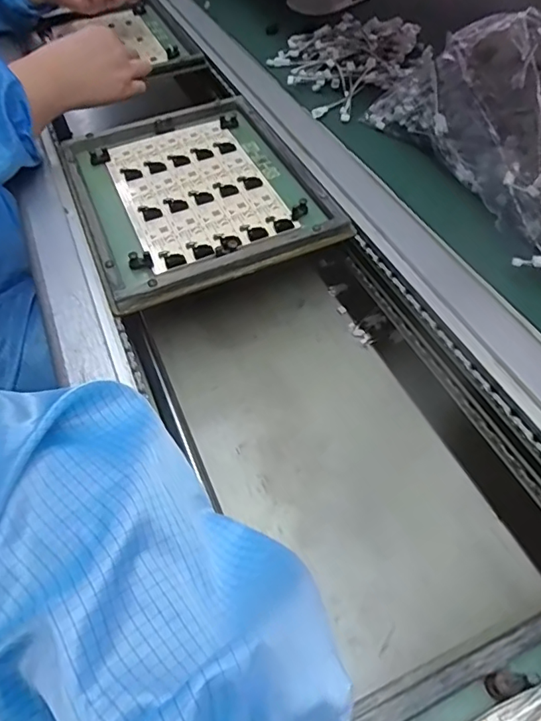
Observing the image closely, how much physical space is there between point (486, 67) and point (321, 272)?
0.774ft

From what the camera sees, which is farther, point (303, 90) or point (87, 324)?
point (303, 90)

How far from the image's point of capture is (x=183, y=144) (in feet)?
1.688

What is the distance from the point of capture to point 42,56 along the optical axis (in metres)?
0.485

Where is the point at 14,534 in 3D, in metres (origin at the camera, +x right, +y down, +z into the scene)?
(-0.113, 0.076, 0.234)

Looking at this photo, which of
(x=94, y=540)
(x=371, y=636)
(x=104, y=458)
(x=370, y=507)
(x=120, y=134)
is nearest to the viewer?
(x=94, y=540)

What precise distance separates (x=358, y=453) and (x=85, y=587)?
0.872ft

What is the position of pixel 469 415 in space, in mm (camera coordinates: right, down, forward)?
(139, 37, 374)

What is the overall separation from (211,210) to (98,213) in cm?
9.9

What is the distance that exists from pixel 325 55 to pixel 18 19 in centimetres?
43.7

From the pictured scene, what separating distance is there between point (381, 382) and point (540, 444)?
0.165 metres

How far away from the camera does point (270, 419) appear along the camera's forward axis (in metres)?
0.450

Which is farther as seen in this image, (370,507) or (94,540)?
(370,507)

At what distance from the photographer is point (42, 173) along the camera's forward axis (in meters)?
0.485

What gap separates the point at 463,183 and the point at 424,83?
10.3cm

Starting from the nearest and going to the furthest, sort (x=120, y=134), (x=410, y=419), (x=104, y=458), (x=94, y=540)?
(x=94, y=540) < (x=104, y=458) < (x=410, y=419) < (x=120, y=134)

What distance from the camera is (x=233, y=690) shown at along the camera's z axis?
0.575 ft

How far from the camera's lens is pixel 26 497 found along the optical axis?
24.4cm

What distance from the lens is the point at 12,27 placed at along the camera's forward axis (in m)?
0.690

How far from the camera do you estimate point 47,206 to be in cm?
44.6

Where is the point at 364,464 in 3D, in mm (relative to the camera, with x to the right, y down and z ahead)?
(75, 82, 428)

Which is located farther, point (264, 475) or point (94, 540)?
point (264, 475)

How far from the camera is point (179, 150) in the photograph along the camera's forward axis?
50.9cm
